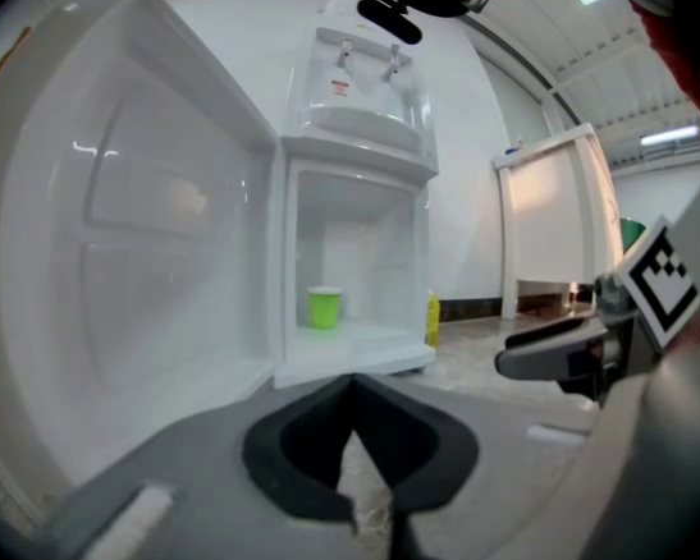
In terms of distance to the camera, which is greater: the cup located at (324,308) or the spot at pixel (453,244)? The spot at pixel (453,244) is further.
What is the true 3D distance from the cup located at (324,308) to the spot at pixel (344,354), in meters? 0.096 m
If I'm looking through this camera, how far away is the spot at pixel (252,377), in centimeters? Approximately 20.0 cm.
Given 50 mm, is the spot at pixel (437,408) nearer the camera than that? No.
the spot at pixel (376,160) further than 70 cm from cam No.
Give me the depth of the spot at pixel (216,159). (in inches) The camera is 6.5 in from the spot at pixel (216,159).
